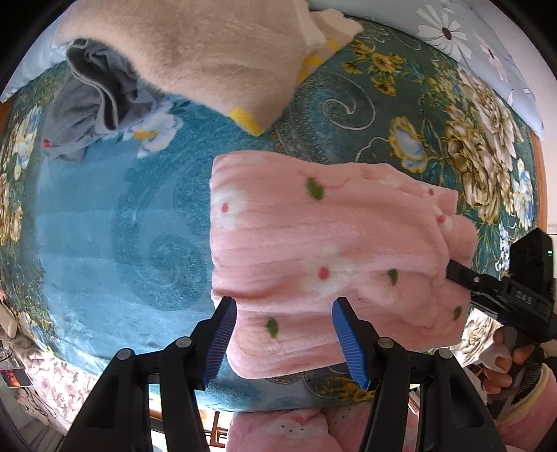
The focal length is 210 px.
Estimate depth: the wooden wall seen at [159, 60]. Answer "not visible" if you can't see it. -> not visible
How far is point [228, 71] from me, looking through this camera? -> roughly 17.2 cm
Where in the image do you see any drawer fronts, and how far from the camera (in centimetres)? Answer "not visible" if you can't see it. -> not visible
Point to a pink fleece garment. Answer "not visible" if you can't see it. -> [324, 250]
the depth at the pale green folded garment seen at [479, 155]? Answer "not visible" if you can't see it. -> not visible
